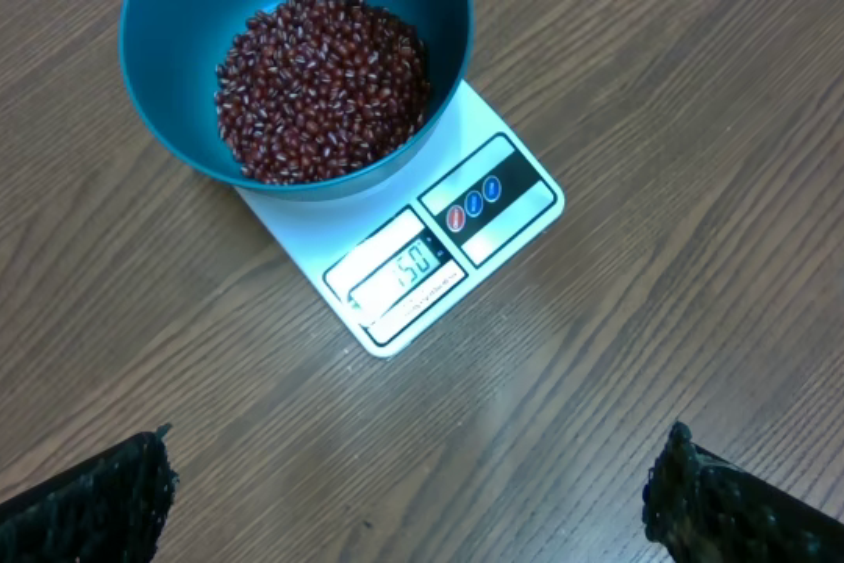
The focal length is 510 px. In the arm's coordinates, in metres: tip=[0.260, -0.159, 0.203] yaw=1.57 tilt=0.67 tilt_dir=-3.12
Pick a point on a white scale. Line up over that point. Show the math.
White scale: pixel (394, 247)
Going straight down, the gripper lands at: (424, 415)
Gap right in the picture ≈ -0.017 m
Gap up in the picture ≈ 0.097 m
Picture right, in the arm's axes = (cos(yaw), sin(yaw)) = (cos(1.57), sin(1.57)) = (0.001, 1.000)
Picture up, in the arm's axes = (-sin(yaw), cos(yaw)) = (-1.000, 0.001)
Move = gap right * picture right + gap up * picture up = -0.017 * (0.001, 1.000) + 0.097 * (-1.000, 0.001) = (-0.097, -0.017) m
Target = tip + move = (0.260, -0.159) + (-0.097, -0.017) = (0.163, -0.176) m
Distance to move = sqrt((-0.097)^2 + (-0.017)^2) = 0.098 m
Lined up already (within 0.02 m)? 0.098 >= 0.02, so no
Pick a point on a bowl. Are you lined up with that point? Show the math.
Bowl: pixel (175, 32)
Going straight down, the gripper lands at: (424, 415)
Gap right in the picture ≈ -0.131 m
Gap up in the picture ≈ 0.198 m
Picture right, in the arm's axes = (cos(yaw), sin(yaw)) = (cos(1.57), sin(1.57)) = (0.001, 1.000)
Picture up, in the arm's axes = (-sin(yaw), cos(yaw)) = (-1.000, 0.001)
Move = gap right * picture right + gap up * picture up = -0.131 * (0.001, 1.000) + 0.198 * (-1.000, 0.001) = (-0.198, -0.131) m
Target = tip + move = (0.260, -0.159) + (-0.198, -0.131) = (0.062, -0.290) m
Distance to move = sqrt((-0.198)^2 + (-0.131)^2) = 0.237 m
Lined up (within 0.02 m)? 0.237 >= 0.02, so no
